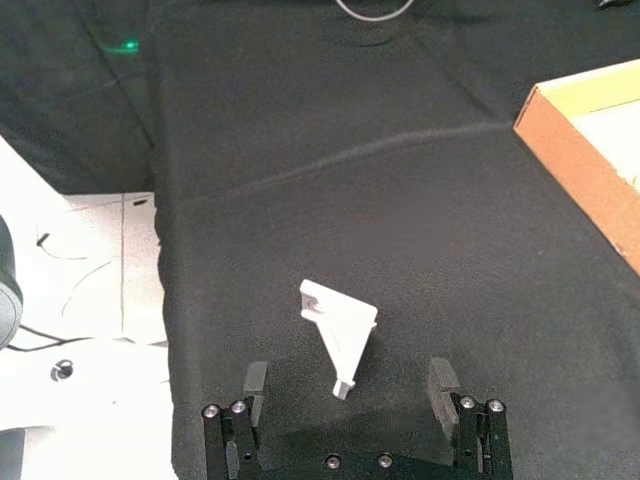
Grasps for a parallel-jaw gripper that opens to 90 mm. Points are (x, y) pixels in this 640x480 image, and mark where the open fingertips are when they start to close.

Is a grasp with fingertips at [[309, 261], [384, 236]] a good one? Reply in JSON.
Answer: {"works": false, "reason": "misses"}

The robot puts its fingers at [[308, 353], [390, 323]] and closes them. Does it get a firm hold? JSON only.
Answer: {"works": true}

